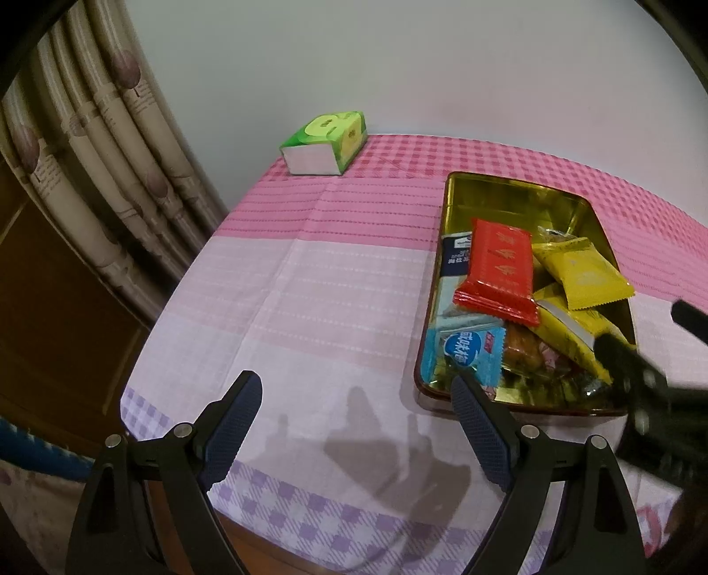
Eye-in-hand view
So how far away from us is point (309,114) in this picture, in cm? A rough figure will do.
Approximately 45 centimetres.
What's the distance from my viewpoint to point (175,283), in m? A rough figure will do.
Approximately 0.68 metres.
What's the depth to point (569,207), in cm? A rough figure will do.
Approximately 23 centimetres.
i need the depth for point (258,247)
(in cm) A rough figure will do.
Approximately 32 centimetres.
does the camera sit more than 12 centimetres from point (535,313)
Yes.
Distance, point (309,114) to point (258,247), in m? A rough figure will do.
Approximately 0.34 metres.
